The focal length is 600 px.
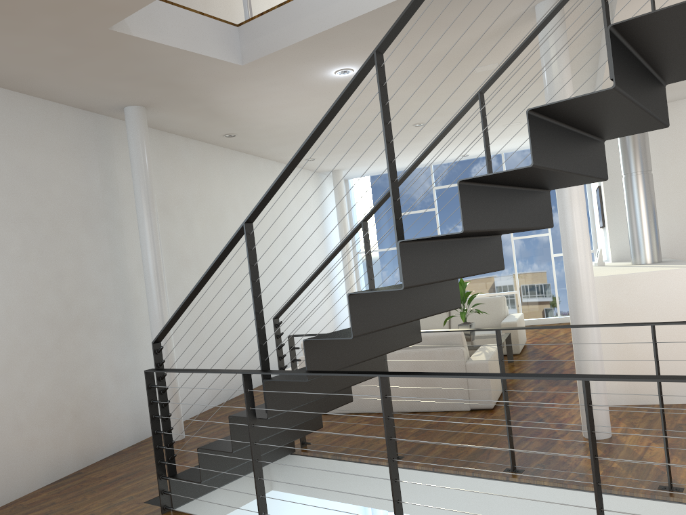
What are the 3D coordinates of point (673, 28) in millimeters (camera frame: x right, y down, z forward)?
(937, -649, 1721)

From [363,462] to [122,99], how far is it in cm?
286

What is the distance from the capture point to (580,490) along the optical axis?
2661mm

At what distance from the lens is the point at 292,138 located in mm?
5917

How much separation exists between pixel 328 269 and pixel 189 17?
4945 mm

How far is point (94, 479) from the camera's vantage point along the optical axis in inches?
141

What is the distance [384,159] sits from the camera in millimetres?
7736

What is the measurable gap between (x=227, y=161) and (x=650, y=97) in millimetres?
4504

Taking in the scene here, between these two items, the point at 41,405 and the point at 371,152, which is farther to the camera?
the point at 371,152

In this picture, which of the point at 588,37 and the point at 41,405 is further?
the point at 588,37

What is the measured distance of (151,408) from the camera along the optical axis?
291cm

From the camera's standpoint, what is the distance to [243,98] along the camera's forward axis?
14.5 ft

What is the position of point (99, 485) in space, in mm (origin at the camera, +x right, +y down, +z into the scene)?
(-1413, 1324, 3453)

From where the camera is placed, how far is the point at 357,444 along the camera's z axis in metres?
3.66

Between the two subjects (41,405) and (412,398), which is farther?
(412,398)

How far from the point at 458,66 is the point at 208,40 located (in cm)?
176

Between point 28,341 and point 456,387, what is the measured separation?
2766mm

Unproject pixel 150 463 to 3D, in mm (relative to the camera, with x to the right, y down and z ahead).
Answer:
(-1224, 1308, 3786)

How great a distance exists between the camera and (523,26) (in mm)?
3650

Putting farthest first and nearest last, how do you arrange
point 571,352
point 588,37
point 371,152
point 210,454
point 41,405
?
1. point 371,152
2. point 571,352
3. point 588,37
4. point 41,405
5. point 210,454

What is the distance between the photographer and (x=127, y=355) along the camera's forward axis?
171 inches

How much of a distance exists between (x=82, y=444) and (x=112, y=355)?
630mm

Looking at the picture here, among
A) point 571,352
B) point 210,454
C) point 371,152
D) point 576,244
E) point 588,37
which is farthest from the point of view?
point 371,152
